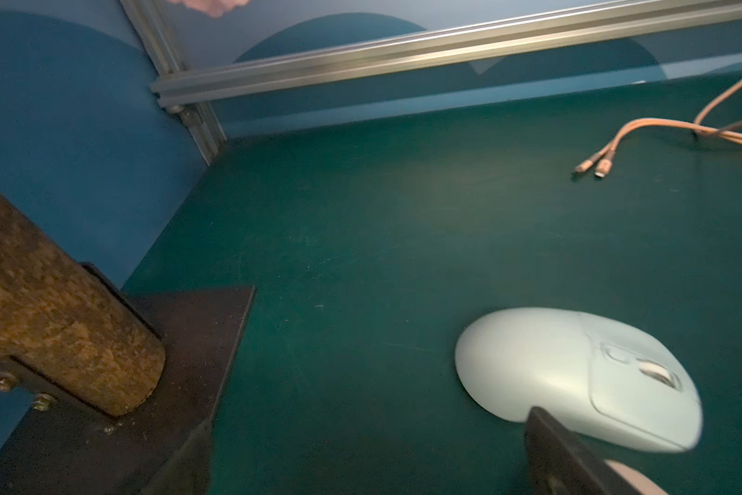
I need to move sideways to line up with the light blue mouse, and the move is 100 millimeters right.
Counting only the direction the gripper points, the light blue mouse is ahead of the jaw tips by 45 millimeters.
